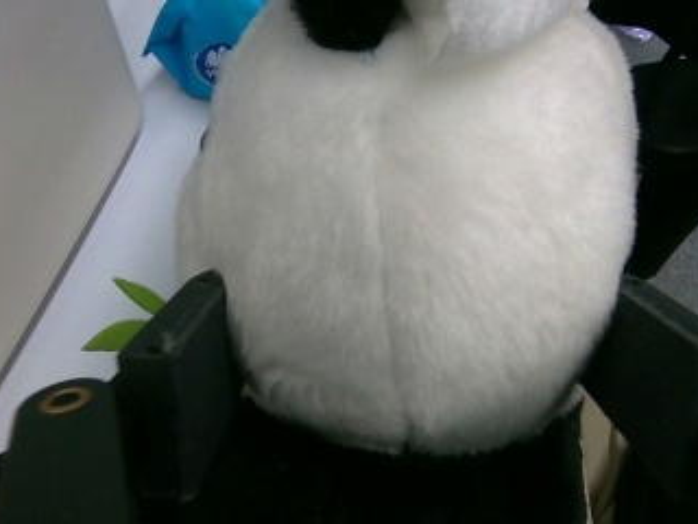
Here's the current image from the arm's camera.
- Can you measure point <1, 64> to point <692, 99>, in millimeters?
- ~400 millimeters
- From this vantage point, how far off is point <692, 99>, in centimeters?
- ~32.1 centimeters
